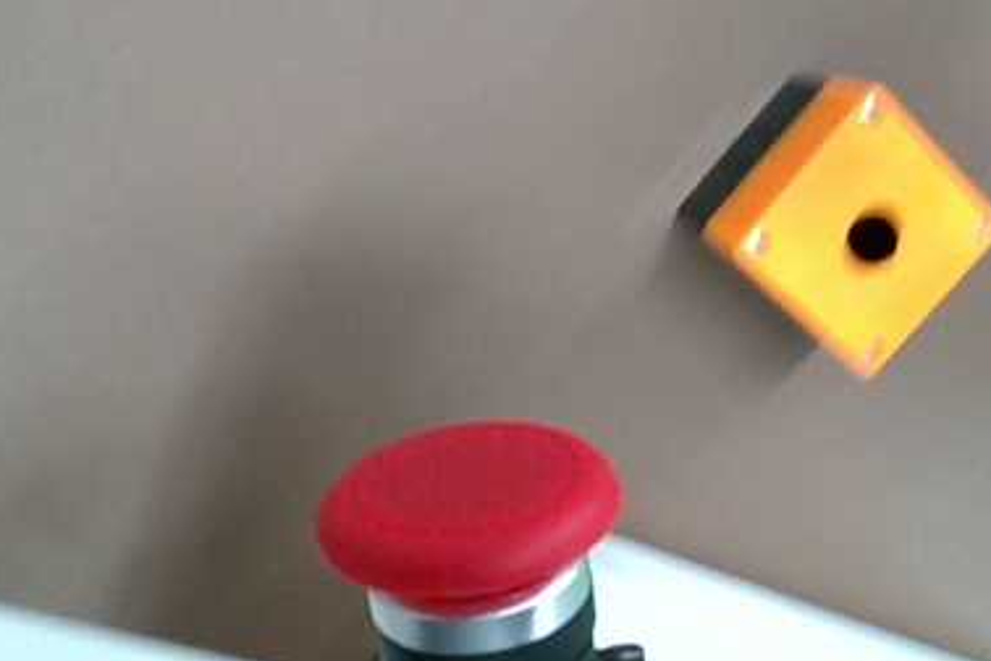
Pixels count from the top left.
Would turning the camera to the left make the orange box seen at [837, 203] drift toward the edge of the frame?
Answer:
Yes
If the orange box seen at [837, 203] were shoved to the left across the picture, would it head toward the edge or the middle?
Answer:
The middle
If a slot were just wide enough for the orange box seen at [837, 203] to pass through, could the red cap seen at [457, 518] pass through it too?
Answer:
Yes
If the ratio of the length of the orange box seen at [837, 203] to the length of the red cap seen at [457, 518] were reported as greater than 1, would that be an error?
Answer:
No
